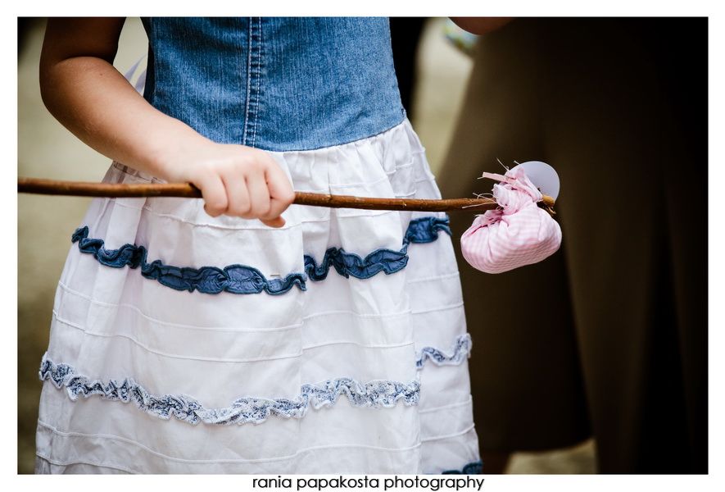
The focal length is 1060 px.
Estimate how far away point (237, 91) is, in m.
0.732
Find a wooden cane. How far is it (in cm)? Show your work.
Position in the image: (301, 194)
Endpoints: (18, 186), (550, 211)
Apparent span = √((550 - 18)² + (211 - 186)²) = 533 px
Actual span ≈ 33.8 cm
Distance from the camera = focal length × actual span / apparent span = 1060 × 33.8 / 533 = 67.2 cm
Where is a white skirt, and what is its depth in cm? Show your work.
Position in the image: (262, 330)
Endpoints: (43, 366), (462, 301)
Apparent span = √((462 - 43)² + (366 - 301)²) = 424 px
Actual span ≈ 29.9 cm
Distance from the camera = focal length × actual span / apparent span = 1060 × 29.9 / 424 = 74.8 cm
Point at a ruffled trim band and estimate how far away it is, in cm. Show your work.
Position in the image: (251, 406)
Endpoints: (42, 380), (464, 357)
Apparent span = √((464 - 42)² + (380 - 357)²) = 423 px
Actual span ≈ 29.7 cm
Distance from the camera = focal length × actual span / apparent span = 1060 × 29.7 / 423 = 74.4 cm
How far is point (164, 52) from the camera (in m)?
0.727
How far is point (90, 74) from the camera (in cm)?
71.3
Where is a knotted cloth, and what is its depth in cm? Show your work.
Position in the image: (511, 227)
Endpoints: (486, 272), (535, 186)
Apparent span = √((535 - 486)² + (272 - 186)²) = 99 px
Actual span ≈ 7.0 cm
Distance from the camera = focal length × actual span / apparent span = 1060 × 7.0 / 99 = 74.9 cm
